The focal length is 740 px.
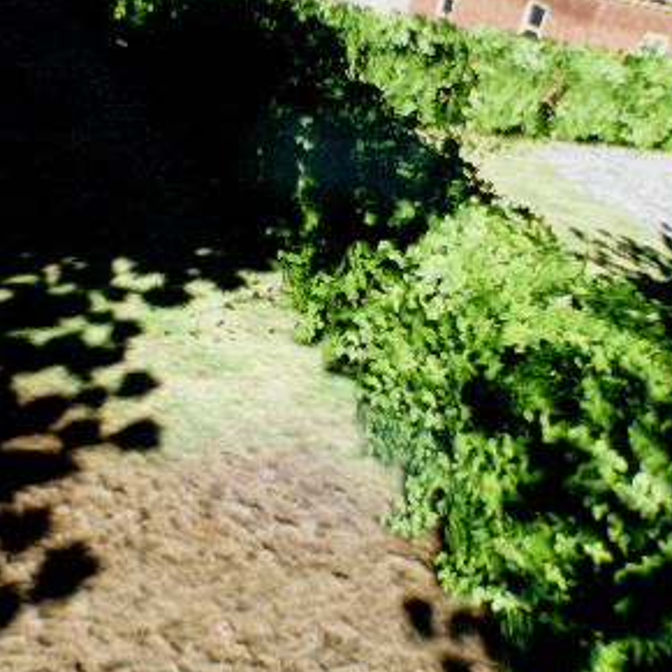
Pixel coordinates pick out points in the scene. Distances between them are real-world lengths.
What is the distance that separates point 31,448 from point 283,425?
6.87 feet

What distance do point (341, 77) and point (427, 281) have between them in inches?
215

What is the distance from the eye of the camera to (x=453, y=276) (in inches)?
206

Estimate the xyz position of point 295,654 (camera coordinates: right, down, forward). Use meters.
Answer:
(-0.26, 1.99, 4.82)

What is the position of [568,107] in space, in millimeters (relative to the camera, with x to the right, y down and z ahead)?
(5580, -5539, 17562)

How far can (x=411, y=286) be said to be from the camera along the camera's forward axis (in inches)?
223

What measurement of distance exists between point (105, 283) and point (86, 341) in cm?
113

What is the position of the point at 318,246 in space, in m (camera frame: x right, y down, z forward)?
(-0.20, -0.99, 8.02)

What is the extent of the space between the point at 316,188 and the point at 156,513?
3706mm

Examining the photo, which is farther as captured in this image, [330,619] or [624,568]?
[330,619]

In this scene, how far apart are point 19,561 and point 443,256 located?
11.9 ft

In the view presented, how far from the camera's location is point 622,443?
4032mm

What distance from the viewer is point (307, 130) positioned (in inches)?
291

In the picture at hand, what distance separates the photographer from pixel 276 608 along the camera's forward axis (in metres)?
5.08

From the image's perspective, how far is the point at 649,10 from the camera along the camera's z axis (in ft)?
70.0

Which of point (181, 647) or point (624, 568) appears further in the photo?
point (181, 647)

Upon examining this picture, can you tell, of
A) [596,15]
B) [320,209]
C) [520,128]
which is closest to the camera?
[320,209]

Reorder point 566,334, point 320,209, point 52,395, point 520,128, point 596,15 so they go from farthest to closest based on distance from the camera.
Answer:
point 596,15, point 520,128, point 320,209, point 52,395, point 566,334

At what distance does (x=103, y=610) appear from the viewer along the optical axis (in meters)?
4.76

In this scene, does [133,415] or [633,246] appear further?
[633,246]

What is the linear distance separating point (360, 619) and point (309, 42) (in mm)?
9021

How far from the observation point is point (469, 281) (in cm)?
521

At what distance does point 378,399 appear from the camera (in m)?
6.06
